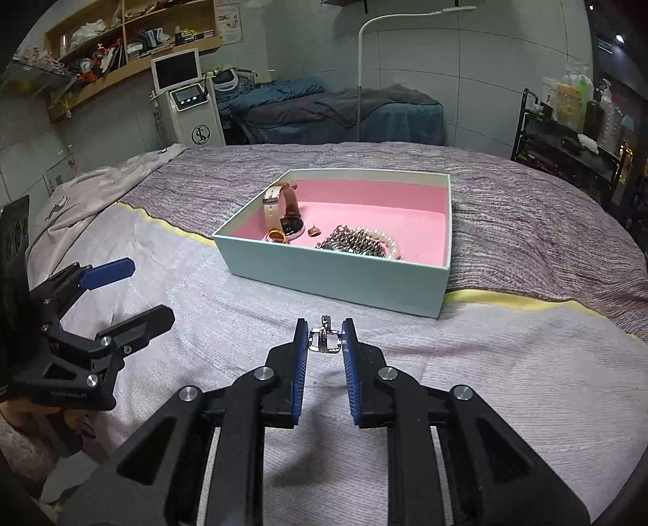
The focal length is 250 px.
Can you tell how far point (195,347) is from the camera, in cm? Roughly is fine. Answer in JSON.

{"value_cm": 18}

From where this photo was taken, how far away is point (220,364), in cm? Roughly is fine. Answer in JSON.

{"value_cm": 16}

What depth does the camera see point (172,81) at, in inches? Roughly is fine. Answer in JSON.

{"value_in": 46}

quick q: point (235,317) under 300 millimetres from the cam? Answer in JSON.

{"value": true}

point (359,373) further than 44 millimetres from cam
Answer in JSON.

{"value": true}

